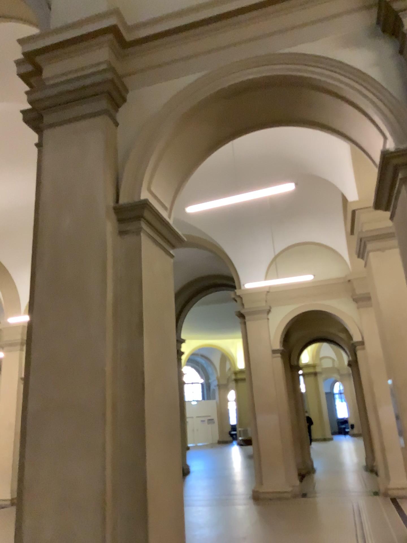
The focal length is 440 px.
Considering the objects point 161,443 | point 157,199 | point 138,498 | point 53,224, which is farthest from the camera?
point 157,199

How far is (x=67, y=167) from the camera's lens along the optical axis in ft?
10.8

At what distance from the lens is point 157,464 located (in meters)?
2.83

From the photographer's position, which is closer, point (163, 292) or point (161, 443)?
point (161, 443)

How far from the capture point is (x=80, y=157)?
3.30 m

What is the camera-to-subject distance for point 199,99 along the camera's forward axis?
11.0ft

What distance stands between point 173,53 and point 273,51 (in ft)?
2.60

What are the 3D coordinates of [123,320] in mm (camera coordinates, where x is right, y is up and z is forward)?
(-539, -369, 3006)

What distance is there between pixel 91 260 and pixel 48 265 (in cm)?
34

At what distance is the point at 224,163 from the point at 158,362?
198 centimetres

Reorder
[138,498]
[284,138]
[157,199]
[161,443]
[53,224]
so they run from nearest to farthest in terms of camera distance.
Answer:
[138,498] < [161,443] < [53,224] < [157,199] < [284,138]

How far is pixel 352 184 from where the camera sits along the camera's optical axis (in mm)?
3445

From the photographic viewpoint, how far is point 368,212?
3.46 m

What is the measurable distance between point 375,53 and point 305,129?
2.60 ft

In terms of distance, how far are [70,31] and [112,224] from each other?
5.41ft

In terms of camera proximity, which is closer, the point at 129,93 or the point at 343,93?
the point at 343,93

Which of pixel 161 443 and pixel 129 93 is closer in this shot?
pixel 161 443

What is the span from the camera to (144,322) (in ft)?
10.0

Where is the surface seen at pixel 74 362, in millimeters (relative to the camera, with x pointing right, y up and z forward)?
(-813, -614, 2811)

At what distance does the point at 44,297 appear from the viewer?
3.04 m

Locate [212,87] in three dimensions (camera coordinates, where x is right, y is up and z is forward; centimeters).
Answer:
(7, 135, 334)

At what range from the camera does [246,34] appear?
3.41 meters

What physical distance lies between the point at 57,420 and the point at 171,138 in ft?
7.20
